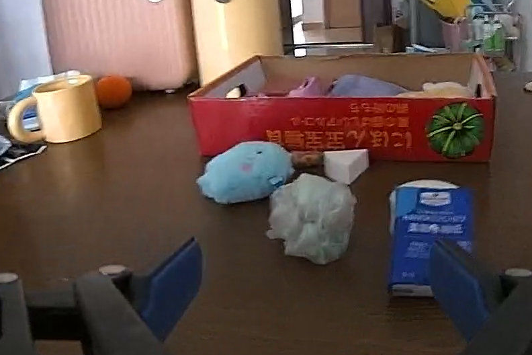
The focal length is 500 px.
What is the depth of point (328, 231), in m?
0.347
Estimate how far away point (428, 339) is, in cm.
27.1
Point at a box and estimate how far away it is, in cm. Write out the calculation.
Pixel: (391, 127)
Endpoints: (190, 107), (495, 107)
Apparent span = 495 - 190 = 305 px
True span ≈ 32.5 cm
Depth = focal length · true span / apparent span = 500 · 32.5 / 305 = 53.3 cm
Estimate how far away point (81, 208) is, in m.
0.461
